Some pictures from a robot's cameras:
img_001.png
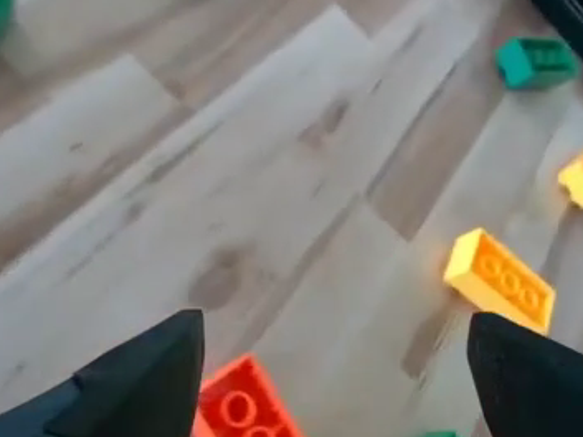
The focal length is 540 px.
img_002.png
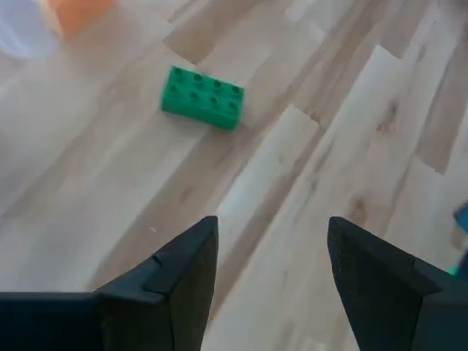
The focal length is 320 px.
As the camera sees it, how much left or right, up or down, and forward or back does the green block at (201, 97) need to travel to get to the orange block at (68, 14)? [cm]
10.1 centimetres to the left, 6.2 centimetres up, 1.4 centimetres back
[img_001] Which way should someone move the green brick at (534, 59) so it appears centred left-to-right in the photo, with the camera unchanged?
left
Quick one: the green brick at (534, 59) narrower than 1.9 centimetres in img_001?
no
